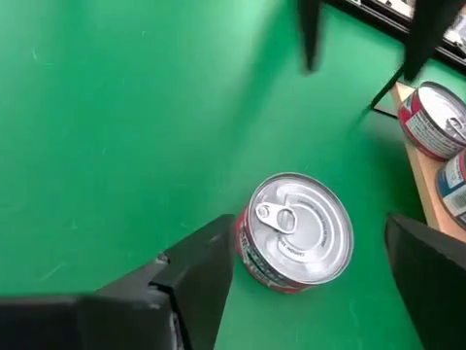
Prompt: To slip past the silver lid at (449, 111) without contact, should the gripper travel along the right or left part of the frame?
Response: Left

Prompt: Suppose the silver lid gets flicked horizontally so it crosses the whole picture before leaving. Does it go right or left?
Response: Left

Prompt: Which of the silver lid or the canned seafood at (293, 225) would a ball rolled straight from the camera at constant speed hit first, if aimed at each in turn?
Response: The canned seafood

Prompt: Which of the silver lid or the canned seafood has the larger y coordinate if y increases downward in the image?
Response: The canned seafood

Prompt: If the gripper traveled in a straight line from the camera to each object, which trip would be longer, the canned seafood or the silver lid?
Response: The silver lid

